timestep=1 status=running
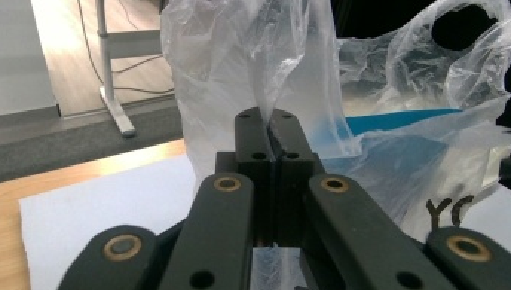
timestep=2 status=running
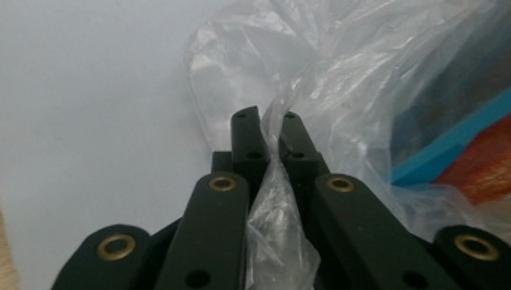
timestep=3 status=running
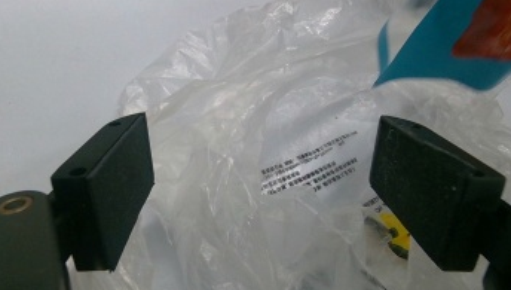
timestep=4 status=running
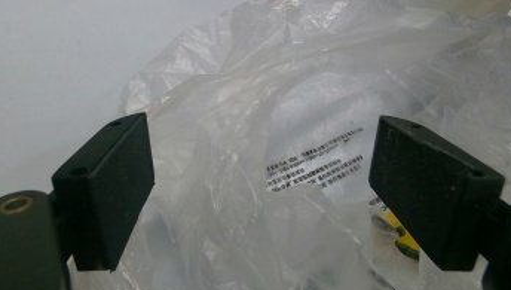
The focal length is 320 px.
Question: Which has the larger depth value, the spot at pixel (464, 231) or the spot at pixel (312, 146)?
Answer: The farther one is the spot at pixel (312, 146).

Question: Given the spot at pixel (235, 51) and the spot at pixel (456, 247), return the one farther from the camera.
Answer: The spot at pixel (235, 51), it's more distant.

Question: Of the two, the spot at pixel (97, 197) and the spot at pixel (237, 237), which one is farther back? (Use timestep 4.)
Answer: The spot at pixel (237, 237), it's more distant.

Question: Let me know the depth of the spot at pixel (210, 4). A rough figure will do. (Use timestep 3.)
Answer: Depth: 0.3 m.

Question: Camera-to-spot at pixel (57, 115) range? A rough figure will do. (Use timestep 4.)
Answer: The spot at pixel (57, 115) sits about 0.2 m away.

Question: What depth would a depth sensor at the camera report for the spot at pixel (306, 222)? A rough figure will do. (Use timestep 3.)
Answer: 0.2 m, roughly.

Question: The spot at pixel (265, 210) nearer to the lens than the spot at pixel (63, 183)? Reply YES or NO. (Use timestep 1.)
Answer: YES

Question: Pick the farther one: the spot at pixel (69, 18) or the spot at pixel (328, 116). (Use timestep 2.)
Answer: The spot at pixel (69, 18) is deeper.

